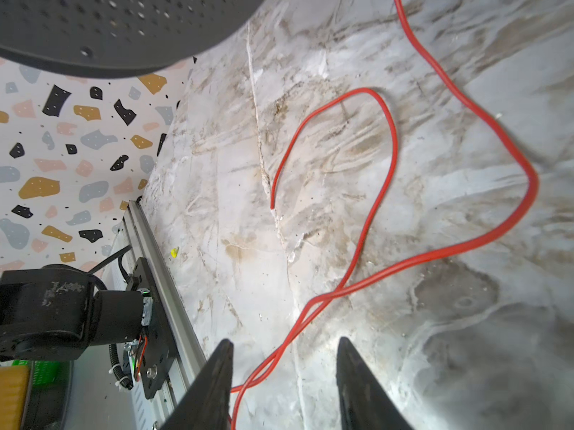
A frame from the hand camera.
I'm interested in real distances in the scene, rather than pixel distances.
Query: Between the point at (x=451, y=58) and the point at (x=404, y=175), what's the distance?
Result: 0.073 meters.
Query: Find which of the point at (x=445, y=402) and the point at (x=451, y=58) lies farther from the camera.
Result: The point at (x=451, y=58).
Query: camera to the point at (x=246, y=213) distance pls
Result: 0.254 meters.
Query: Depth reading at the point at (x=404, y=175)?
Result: 0.153 meters.
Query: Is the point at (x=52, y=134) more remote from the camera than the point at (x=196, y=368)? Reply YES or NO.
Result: YES.
